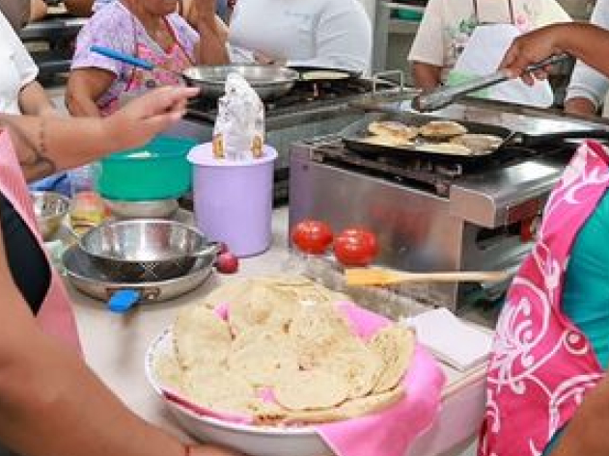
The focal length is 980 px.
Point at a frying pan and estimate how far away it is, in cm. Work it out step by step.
Pixel: (414, 153)
Edges: (341, 136), (515, 140)
Apparent size = √((515 − 341)² + (140 − 136)²) = 174 px
True size ≈ 29.3 cm
Distance from the camera = focal length × true size ÷ apparent size = 980 × 29.3 ÷ 174 = 165.0 cm
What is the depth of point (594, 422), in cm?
108.2
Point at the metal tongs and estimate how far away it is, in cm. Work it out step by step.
Pixel: (474, 86)
Edges: (411, 106), (568, 55)
Apparent size = √((568 − 411)² + (106 − 55)²) = 165 px
True size ≈ 31.0 cm
Distance from the camera = focal length × true size ÷ apparent size = 980 × 31.0 ÷ 165 = 184.1 cm
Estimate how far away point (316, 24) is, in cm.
295.7
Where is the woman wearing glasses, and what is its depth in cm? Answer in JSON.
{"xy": [479, 5], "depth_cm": 294.6}
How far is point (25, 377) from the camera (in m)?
0.906
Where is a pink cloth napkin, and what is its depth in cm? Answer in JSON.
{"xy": [391, 423], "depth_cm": 115.0}
